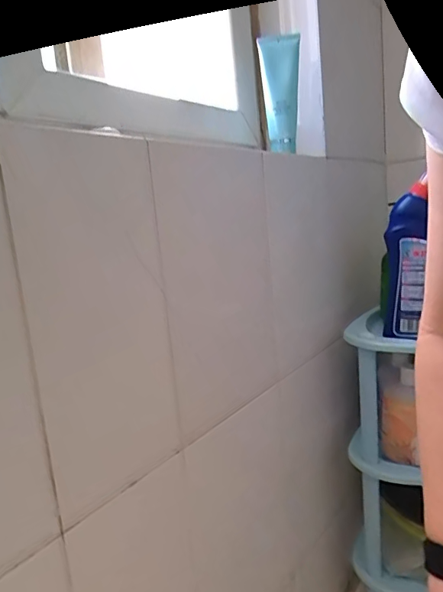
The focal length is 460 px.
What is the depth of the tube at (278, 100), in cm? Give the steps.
Endpoints: (278, 35), (278, 152)
Real size ≈ 18.1 cm
Size in the image = 152 − 35 = 117 px
Depth = focal length × real size ÷ size in the image = 460 × 18.1 ÷ 117 = 71.2 cm
